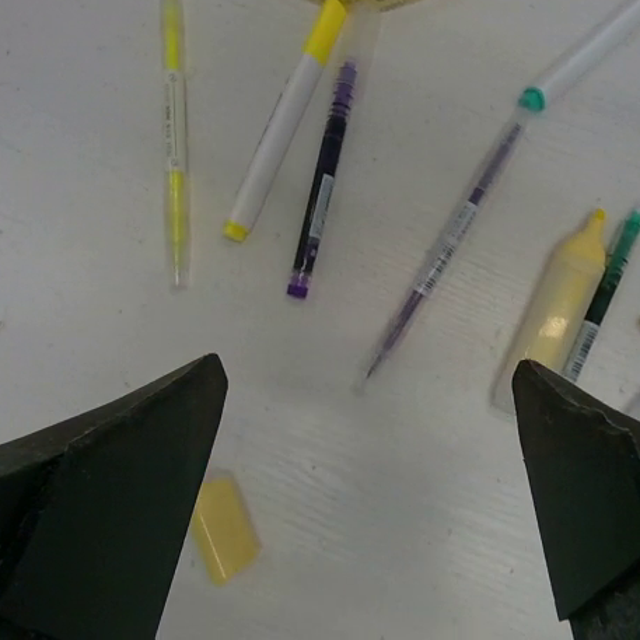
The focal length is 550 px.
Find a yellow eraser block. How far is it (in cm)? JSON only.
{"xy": [224, 534], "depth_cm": 24.0}
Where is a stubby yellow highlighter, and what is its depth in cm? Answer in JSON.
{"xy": [545, 339], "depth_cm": 24.9}
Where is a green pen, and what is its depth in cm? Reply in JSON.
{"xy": [632, 227], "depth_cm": 25.7}
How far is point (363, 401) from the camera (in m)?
0.259
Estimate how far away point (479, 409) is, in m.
0.260
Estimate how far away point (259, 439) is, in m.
0.258
